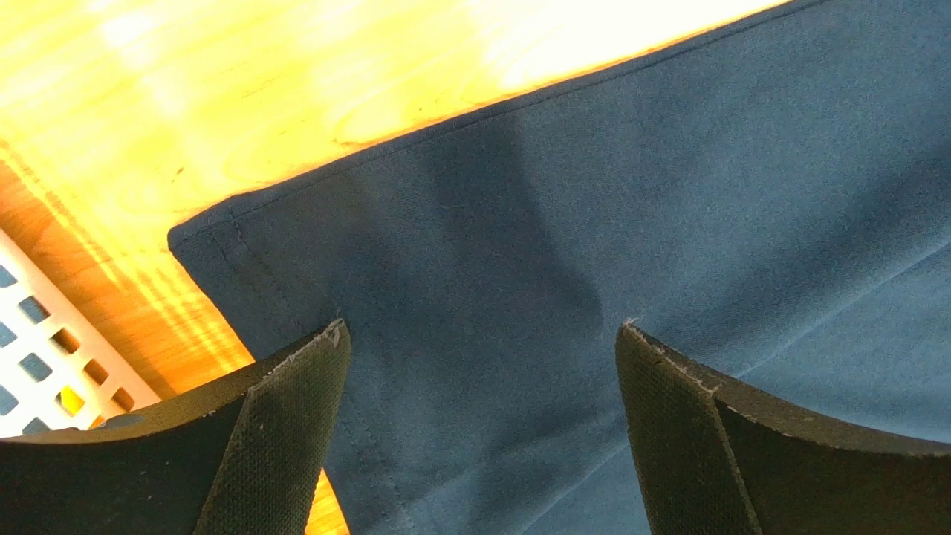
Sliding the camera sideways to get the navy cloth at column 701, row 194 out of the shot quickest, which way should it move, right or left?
Left.
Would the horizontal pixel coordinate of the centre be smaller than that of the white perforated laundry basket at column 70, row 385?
No.
